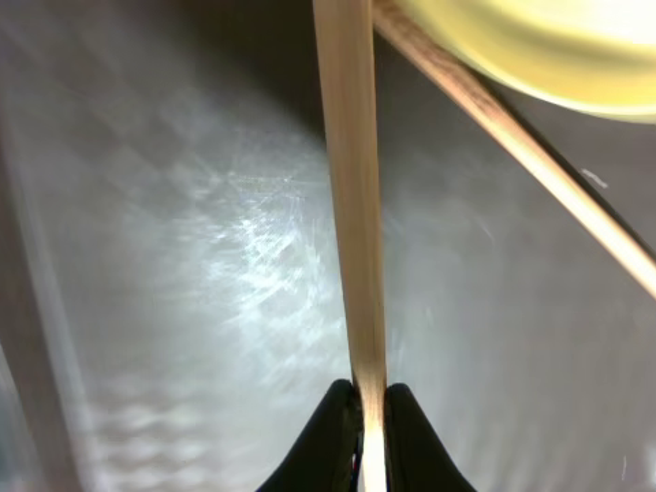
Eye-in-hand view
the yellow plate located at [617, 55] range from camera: 117 mm.
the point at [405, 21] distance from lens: 116 mm.
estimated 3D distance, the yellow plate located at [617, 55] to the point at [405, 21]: 62 mm.
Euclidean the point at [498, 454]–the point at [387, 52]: 181 mm.
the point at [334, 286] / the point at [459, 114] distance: 69 mm.
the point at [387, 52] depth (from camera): 119 mm.
